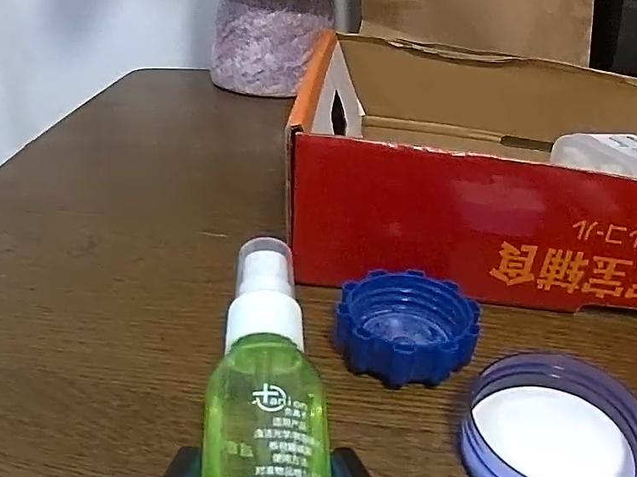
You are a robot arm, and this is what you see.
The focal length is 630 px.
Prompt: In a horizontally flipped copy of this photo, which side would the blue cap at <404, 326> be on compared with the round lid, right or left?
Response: Right.

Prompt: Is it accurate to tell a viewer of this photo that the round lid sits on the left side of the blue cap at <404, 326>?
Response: No.

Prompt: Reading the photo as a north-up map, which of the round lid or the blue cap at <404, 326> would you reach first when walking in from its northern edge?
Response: The blue cap.

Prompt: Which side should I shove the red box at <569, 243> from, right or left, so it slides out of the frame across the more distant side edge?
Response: Right.

